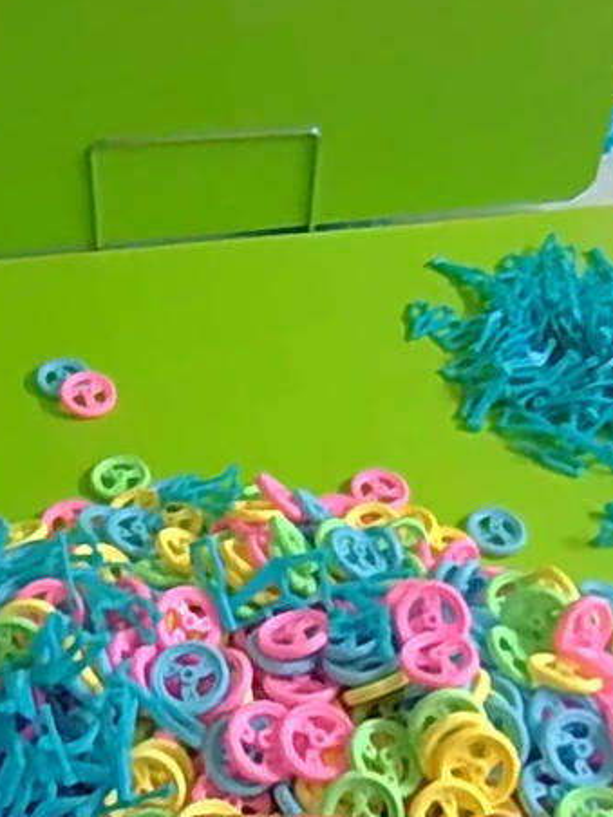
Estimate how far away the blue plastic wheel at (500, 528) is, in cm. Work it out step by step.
Edge pixels: (465, 531), (527, 531)
True size ≈ 3.1 cm
Size in the image = 527 − 465 = 62 px
Focal length ≈ 1070 px
Distance from the camera = focal length × true size / size in the image = 1070 × 3.1 / 62 = 53.5 cm
